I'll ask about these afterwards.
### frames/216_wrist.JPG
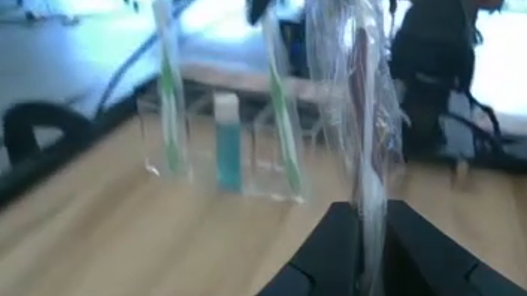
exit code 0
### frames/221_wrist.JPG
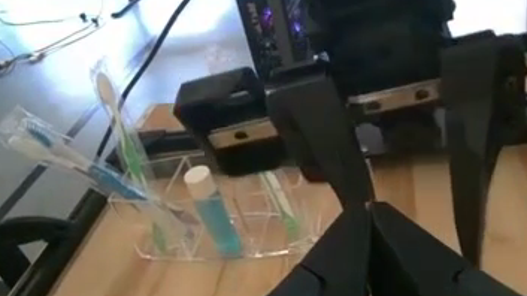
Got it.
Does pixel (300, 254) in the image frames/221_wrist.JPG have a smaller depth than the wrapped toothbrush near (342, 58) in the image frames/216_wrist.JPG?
no
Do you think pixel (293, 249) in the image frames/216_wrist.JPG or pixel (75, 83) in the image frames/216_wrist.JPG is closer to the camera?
pixel (293, 249) in the image frames/216_wrist.JPG
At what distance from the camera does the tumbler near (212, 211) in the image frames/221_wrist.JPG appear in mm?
438 mm
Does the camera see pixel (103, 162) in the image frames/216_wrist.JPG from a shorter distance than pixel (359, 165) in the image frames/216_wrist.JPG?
no
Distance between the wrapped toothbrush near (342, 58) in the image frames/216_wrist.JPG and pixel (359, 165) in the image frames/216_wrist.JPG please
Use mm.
26 mm
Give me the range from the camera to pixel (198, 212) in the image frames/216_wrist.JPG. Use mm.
467 mm
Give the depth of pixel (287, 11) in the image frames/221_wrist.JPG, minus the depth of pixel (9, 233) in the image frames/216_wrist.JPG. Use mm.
1496 mm
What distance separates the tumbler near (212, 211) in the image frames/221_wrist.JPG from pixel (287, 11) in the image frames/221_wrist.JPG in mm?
1625 mm
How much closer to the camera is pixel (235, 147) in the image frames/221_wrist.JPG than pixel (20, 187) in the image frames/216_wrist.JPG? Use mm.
260 mm
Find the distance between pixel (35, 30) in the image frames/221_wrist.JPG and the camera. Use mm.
4218 mm
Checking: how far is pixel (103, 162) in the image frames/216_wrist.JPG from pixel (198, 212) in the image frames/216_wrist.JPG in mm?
142 mm
